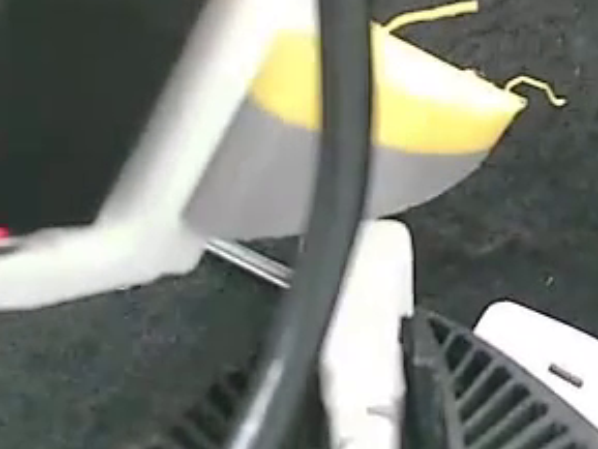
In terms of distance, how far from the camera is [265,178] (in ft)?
0.362

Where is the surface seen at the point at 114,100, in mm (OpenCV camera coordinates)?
(-18, -12, 97)

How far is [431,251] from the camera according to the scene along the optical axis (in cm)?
19.0

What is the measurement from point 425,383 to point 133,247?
0.039 m

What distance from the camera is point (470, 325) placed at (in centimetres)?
18.2

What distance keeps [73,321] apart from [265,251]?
40 millimetres

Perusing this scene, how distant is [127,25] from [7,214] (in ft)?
0.074

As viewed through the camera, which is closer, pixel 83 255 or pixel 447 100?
pixel 83 255

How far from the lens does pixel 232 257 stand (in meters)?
0.194

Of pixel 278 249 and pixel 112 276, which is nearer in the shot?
pixel 112 276

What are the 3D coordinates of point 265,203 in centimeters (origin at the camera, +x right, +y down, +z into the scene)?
(-0.4, -0.2, 11.2)

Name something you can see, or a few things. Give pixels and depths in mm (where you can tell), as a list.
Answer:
- thick blurred black cable (342, 42)
- slim white plug (369, 381): 119 mm

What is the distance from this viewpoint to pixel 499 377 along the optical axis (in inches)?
4.42

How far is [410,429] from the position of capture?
4.76 inches

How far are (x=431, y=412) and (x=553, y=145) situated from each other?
0.095m

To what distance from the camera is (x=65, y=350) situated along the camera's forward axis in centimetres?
19.4

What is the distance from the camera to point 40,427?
18.8 cm
